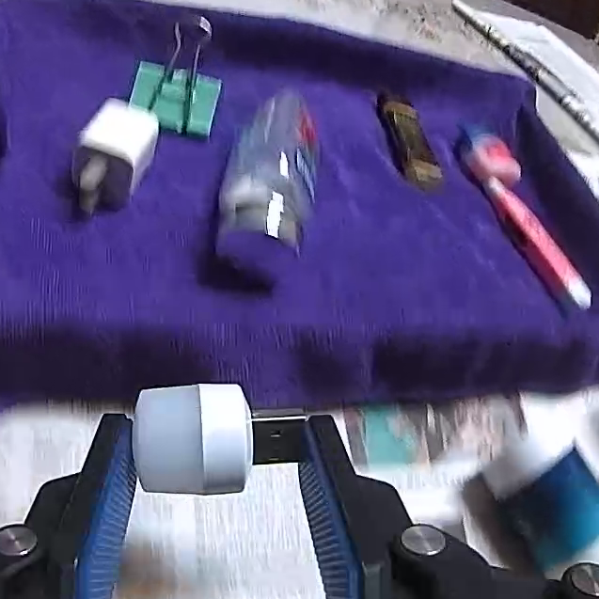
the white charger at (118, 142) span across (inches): 1.1
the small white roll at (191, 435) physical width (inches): 0.9
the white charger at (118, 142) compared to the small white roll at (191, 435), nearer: small white roll
